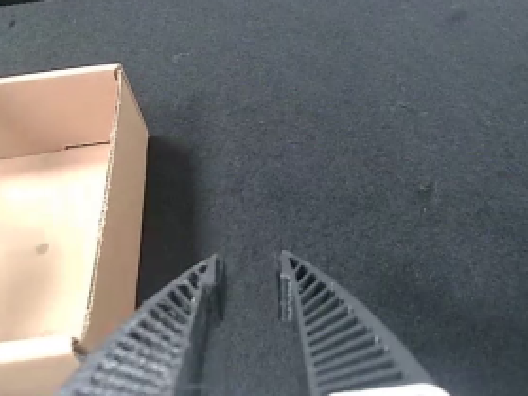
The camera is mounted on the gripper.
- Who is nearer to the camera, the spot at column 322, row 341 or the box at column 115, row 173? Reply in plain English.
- Should be the spot at column 322, row 341.
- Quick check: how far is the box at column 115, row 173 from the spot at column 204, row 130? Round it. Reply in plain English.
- Best guess: 0.08 m.
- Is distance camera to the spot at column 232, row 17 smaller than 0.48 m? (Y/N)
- Y
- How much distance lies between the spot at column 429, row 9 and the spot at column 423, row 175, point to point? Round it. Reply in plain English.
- Approximately 0.15 m.
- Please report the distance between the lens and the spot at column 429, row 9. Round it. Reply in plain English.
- It's about 0.33 m away.
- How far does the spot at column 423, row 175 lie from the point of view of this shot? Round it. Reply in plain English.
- It's about 0.24 m away.
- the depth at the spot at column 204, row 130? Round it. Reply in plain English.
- It's roughly 0.28 m from the lens.
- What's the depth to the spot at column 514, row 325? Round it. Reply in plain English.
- The camera is 0.19 m from the spot at column 514, row 325.
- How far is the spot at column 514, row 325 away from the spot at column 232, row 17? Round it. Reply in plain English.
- 0.28 m or so.
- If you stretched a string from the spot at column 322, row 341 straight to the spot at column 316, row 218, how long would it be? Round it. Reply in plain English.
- Roughly 0.14 m.
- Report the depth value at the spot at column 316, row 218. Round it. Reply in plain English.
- The depth is 0.23 m.
